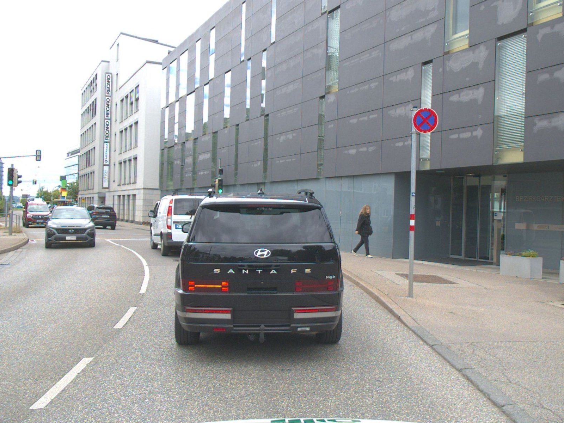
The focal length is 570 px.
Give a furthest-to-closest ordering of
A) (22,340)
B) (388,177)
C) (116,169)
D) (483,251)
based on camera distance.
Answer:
(116,169) → (483,251) → (388,177) → (22,340)

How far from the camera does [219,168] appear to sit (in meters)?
34.6

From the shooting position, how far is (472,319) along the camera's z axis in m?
7.83

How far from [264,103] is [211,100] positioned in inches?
324

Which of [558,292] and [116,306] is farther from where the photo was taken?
[558,292]

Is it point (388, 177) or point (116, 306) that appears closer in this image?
point (116, 306)

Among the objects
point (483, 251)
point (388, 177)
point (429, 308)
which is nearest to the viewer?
point (429, 308)

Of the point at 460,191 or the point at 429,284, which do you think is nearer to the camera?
the point at 429,284

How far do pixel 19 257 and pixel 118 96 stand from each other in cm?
5148

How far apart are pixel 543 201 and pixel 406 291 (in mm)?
9251

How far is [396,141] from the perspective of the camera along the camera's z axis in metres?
18.9

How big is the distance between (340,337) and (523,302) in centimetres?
480

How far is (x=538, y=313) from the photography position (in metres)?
8.57

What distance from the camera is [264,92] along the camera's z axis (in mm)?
29010

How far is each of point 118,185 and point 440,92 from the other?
54170mm

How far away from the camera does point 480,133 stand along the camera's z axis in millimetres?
15494

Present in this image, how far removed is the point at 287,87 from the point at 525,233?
12.9 meters

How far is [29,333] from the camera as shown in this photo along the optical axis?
23.4 feet

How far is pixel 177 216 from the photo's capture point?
17.4 m

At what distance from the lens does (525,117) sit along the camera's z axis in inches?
565

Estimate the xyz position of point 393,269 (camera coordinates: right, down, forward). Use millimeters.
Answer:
(2788, 1376, 14218)

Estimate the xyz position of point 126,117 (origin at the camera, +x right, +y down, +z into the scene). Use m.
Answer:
(-17.23, -9.89, 63.06)

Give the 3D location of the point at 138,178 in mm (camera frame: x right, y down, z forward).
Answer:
(-14108, -3036, 55819)
